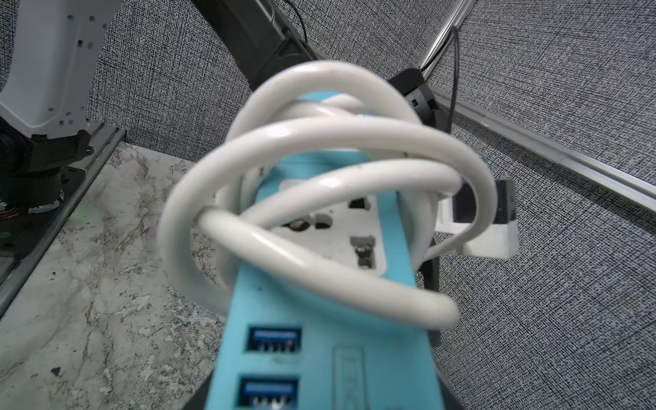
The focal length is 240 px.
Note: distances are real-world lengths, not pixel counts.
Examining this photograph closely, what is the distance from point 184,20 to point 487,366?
3.295 feet

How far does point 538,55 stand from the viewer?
0.561m

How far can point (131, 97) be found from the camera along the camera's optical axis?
603 millimetres

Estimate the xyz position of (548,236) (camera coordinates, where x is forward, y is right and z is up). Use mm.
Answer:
(496, 446, -59)

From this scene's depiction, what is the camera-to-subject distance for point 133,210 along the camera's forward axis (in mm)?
470

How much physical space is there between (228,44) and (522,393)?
2.366 ft

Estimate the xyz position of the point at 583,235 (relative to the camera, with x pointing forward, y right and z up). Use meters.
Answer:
(0.454, 0.473, -0.053)

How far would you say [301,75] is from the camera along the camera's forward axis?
6.4 centimetres

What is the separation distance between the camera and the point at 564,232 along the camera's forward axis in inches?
18.78

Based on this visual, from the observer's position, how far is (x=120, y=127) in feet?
2.061

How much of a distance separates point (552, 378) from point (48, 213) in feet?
2.968

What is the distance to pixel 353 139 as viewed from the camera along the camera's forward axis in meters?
0.062

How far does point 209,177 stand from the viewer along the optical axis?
0.060m

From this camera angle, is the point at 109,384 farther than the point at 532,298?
No

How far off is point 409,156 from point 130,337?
0.419 meters

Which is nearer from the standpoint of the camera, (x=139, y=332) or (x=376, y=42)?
(x=139, y=332)

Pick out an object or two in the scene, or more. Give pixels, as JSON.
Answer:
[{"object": "cord", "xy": [322, 140]}]
